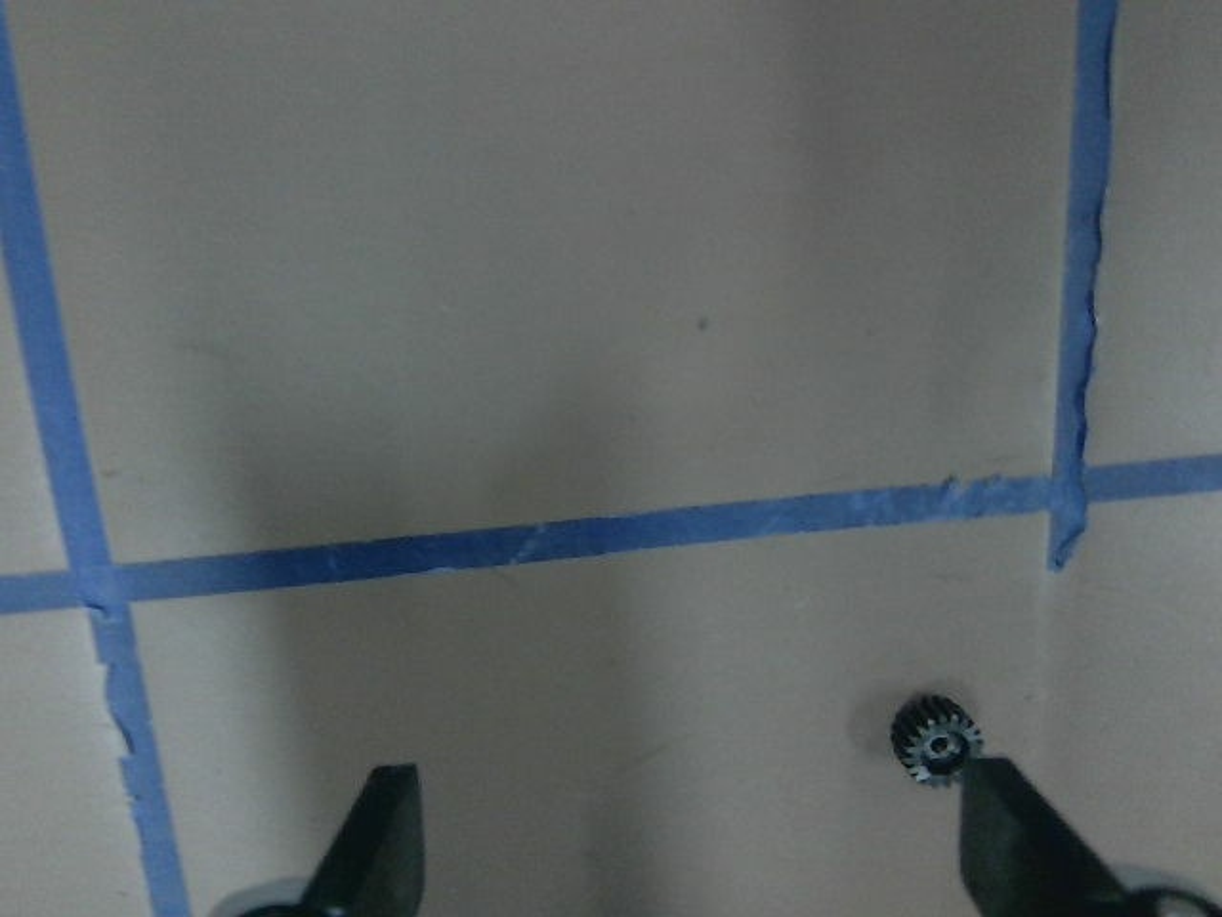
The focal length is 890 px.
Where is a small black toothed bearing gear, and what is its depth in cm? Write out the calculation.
Position in the image: (936, 736)
Endpoints: (905, 767), (963, 709)
Apparent size = √((963 - 905)² + (767 - 709)²) = 82 px
True size ≈ 2.2 cm
Depth = focal length × true size / apparent size = 890 × 2.2 / 82 = 23.9 cm
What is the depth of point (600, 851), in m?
0.243
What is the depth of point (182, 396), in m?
0.206
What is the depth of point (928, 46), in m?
0.201
